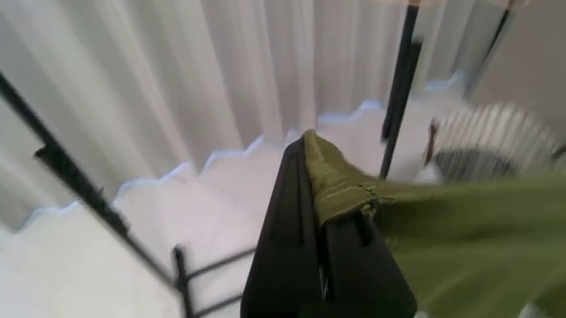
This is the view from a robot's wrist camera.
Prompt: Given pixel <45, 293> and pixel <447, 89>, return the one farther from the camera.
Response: pixel <447, 89>

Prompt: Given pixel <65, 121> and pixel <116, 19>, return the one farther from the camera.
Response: pixel <65, 121>

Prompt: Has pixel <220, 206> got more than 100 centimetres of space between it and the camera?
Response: Yes

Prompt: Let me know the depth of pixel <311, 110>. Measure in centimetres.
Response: 144

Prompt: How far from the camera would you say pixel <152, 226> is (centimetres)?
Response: 127

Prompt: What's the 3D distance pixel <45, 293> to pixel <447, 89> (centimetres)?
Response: 207

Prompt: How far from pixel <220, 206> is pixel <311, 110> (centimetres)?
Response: 60

